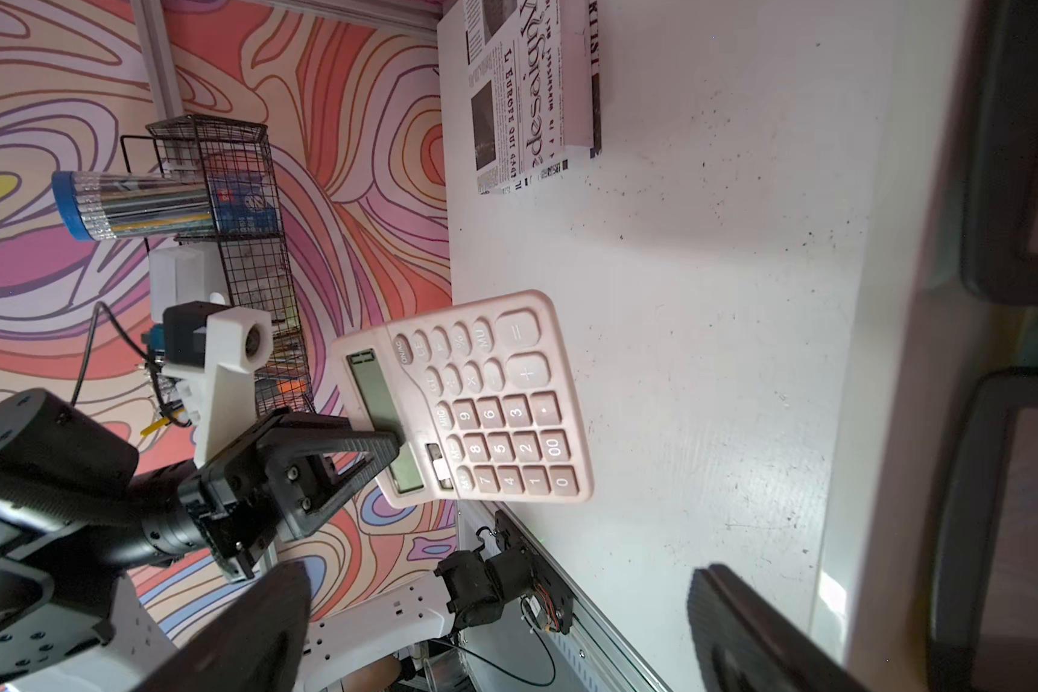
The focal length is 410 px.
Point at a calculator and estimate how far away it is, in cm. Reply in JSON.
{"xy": [455, 377], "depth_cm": 25.0}
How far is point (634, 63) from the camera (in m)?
0.340
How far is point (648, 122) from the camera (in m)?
0.337
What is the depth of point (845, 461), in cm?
12.4
